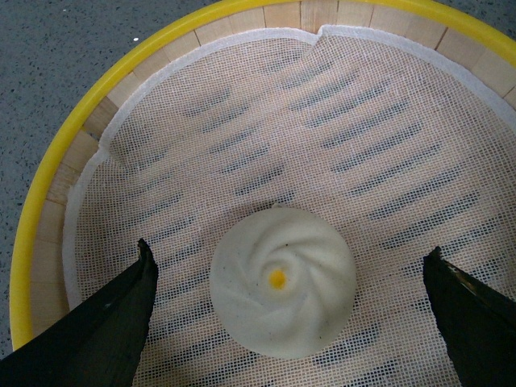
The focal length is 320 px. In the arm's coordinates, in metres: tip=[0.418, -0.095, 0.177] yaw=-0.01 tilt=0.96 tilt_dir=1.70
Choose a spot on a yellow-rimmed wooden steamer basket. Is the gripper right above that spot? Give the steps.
Yellow-rimmed wooden steamer basket: pixel (468, 42)
Where the gripper would land: (288, 270)
Offset right in the image: about 0.076 m
Offset up in the image: about 0.089 m
Image right, in the arm's axes = (cos(yaw), sin(yaw)) = (cos(-0.01), sin(-0.01)) = (1.000, -0.010)
Image up, in the arm's axes = (-sin(yaw), cos(yaw)) = (0.010, 1.000)
Move = offset right * image right + offset up * image up = 0.076 * (1.000, -0.010) + 0.089 * (0.010, 1.000) = (0.077, 0.088) m
New position = tip + move = (0.418, -0.095) + (0.077, 0.088) = (0.495, -0.007) m
Distance to move = sqrt(0.077^2 + 0.088^2) = 0.117 m
Lined up (within 0.02 m)? 0.117 >= 0.02, so no
